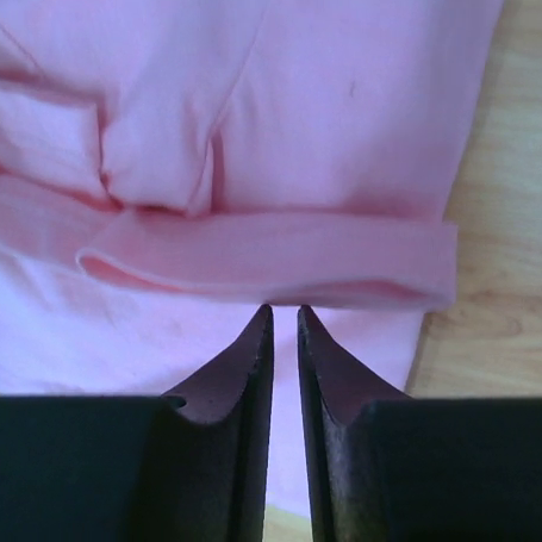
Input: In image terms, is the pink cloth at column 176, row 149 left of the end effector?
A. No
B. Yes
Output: B
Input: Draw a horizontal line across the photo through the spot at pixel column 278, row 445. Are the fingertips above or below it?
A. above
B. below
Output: A
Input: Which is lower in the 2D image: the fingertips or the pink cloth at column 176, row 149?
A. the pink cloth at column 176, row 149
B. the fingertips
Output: B
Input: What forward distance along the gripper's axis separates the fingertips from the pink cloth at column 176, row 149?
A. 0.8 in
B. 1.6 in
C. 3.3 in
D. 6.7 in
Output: B
